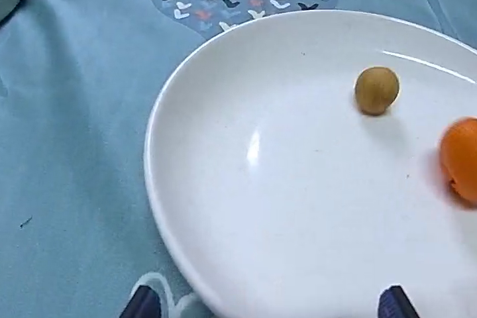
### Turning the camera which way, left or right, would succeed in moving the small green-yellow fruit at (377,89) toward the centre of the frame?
right

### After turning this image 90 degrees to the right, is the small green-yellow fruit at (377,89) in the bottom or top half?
bottom

